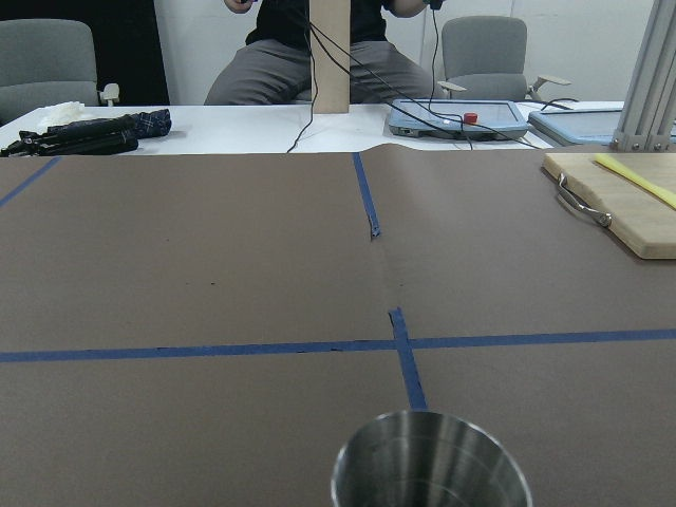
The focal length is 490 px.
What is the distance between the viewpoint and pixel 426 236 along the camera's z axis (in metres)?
0.48

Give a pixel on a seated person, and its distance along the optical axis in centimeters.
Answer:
(277, 72), 142.9 centimeters

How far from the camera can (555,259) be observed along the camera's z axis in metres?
0.44

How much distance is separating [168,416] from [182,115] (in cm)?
108.7

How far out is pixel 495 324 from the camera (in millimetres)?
361

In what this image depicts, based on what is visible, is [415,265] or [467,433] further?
[415,265]

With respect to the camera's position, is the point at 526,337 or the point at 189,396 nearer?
the point at 189,396

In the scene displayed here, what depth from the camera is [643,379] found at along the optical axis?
1.026 ft

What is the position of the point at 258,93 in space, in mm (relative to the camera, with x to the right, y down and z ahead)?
(-228, -461, 1391)

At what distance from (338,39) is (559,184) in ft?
2.60

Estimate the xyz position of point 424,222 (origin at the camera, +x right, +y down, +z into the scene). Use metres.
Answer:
(0.087, -0.035, 0.503)

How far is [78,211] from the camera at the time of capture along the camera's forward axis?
0.52 meters

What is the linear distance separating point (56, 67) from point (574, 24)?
241.4cm

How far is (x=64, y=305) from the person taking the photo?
0.38 meters

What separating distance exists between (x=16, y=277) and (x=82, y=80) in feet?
6.77

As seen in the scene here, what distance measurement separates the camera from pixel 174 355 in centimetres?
33.3

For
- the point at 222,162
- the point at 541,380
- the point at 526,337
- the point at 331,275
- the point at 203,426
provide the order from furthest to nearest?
the point at 222,162 > the point at 331,275 > the point at 526,337 > the point at 541,380 > the point at 203,426

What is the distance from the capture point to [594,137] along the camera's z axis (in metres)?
0.99
